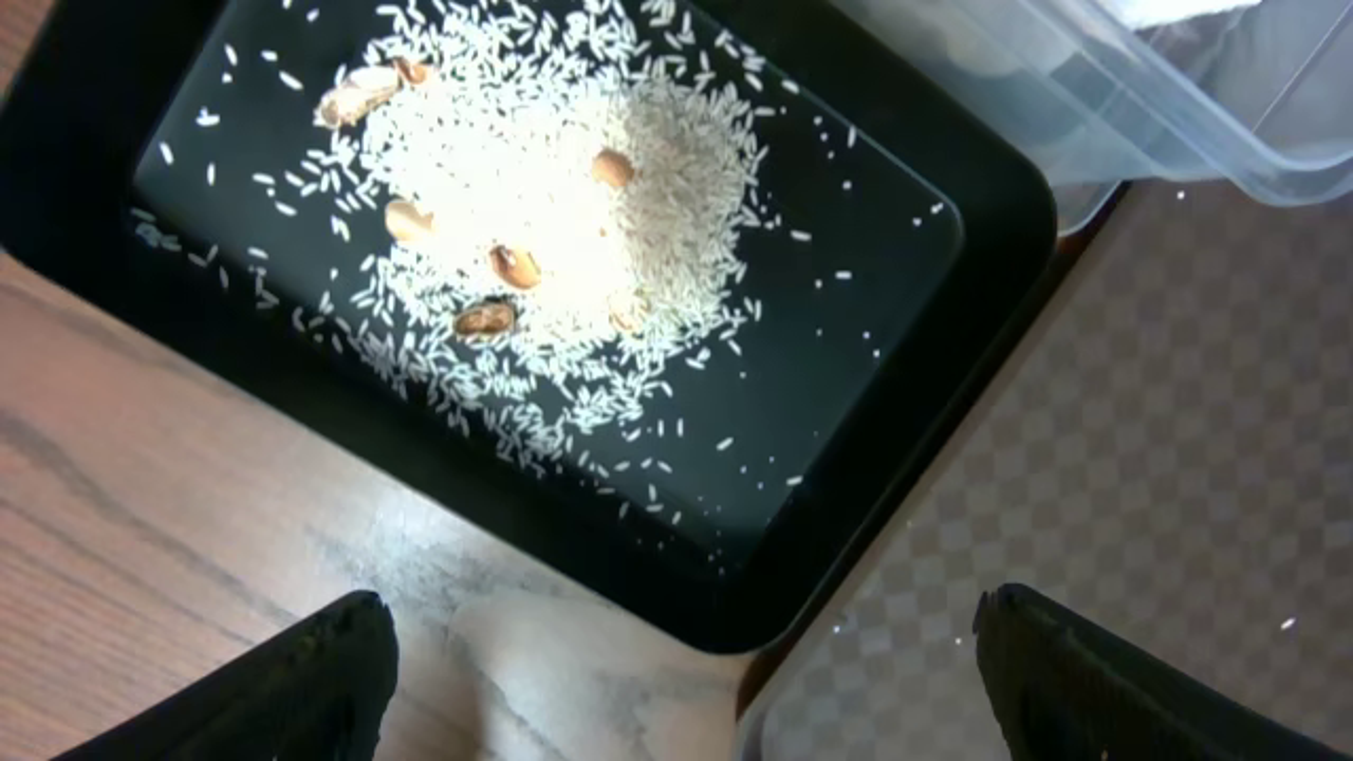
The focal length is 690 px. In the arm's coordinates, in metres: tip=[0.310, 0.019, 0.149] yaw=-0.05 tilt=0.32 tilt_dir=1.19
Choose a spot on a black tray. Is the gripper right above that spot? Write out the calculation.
Black tray: at (721, 573)
Spot straight below the gripper: (631, 410)
Error right in the picture ≈ 0.034 m
Error up in the picture ≈ -0.063 m
Picture right, in the arm's axes = (cos(yaw), sin(yaw)) = (cos(-0.05), sin(-0.05)) = (0.999, -0.050)
Picture up, in the arm's axes = (-sin(yaw), cos(yaw)) = (0.050, 0.999)
Move = error right · picture right + error up · picture up = 0.034 · (0.999, -0.050) + (-0.063) · (0.050, 0.999) = (0.031, -0.065) m
New position = tip + move = (0.310, 0.019) + (0.031, -0.065) = (0.341, -0.046) m
Length of the move = √(0.031² + (-0.065)²) = 0.072 m
Lined up (within 0.02 m)? 0.072 ≥ 0.02, so no
